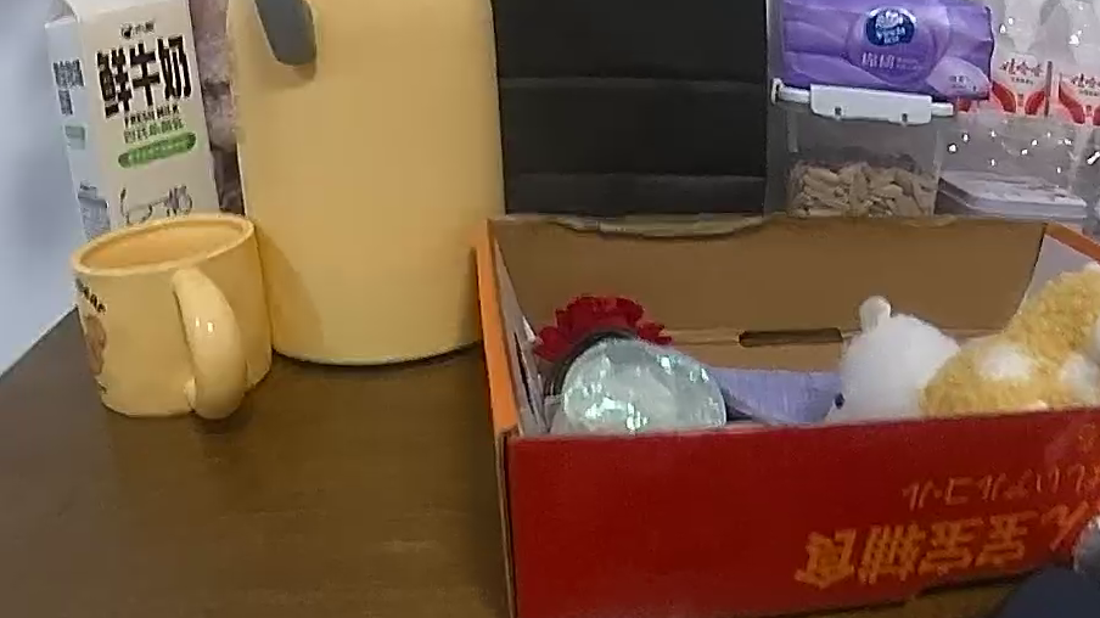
**Cropping steadily from the left border, which object starts losing pixels first: the red flower at column 601, row 315 or the yellow jug?**
the yellow jug

**Would pushing the yellow-and-white plush toy to the left, as seen from the camera, move it toward the yellow mug?**
yes

**After a horizontal flip of the picture, would the yellow-and-white plush toy sit further to the right or left than the red flower at column 601, row 315?**
left

**Suppose the wrist-camera picture is spun 180 degrees. Of the yellow-and-white plush toy or the yellow jug, which ends up closer to the image's bottom?**
the yellow jug

**Would the yellow jug appear on the right or left if this photo were shown unmirrored?**
left

**Would the red flower at column 601, row 315 lead if the yellow-and-white plush toy and the red flower at column 601, row 315 got reeled in toward the camera together?**
no

